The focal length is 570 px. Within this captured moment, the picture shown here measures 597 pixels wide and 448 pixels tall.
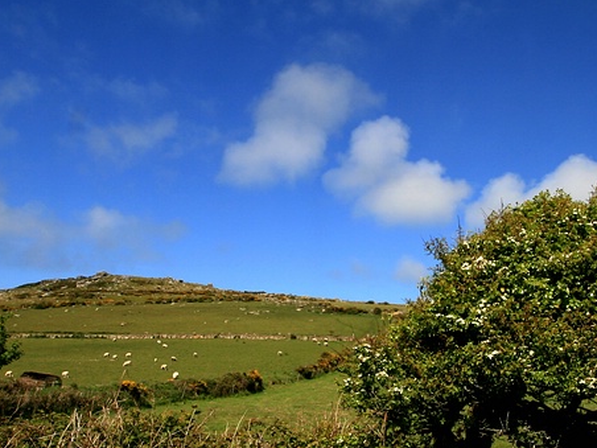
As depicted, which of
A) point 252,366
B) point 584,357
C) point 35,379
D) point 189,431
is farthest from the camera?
point 252,366

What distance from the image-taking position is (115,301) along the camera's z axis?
5719 cm

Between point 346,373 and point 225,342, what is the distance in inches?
833

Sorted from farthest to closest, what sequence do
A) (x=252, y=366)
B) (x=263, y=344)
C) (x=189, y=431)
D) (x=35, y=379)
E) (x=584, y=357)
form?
1. (x=263, y=344)
2. (x=252, y=366)
3. (x=35, y=379)
4. (x=189, y=431)
5. (x=584, y=357)

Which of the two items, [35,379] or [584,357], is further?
[35,379]

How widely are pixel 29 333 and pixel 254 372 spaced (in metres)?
18.0

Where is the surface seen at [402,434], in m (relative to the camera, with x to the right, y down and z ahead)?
(1.99, 4.04, 10.36)

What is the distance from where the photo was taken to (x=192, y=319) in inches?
1710

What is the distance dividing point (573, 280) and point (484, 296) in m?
1.58

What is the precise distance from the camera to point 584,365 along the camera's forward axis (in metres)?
8.68

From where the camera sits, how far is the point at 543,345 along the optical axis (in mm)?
8836

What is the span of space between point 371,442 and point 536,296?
4025 mm

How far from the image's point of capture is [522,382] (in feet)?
32.2

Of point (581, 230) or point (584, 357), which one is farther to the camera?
point (581, 230)

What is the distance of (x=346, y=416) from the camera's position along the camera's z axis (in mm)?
11682

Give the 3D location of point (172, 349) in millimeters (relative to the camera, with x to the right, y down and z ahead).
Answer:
(-6217, 6400, 28391)

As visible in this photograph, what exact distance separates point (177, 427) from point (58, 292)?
6988 cm

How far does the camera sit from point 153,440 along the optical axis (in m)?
10.3

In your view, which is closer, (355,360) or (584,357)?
(584,357)

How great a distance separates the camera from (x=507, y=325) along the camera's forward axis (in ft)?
31.4

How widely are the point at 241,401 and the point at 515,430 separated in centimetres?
1207

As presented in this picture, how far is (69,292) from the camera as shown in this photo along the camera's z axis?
234 feet

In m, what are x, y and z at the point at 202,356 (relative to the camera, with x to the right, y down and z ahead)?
(-4.48, 6.39, 26.87)
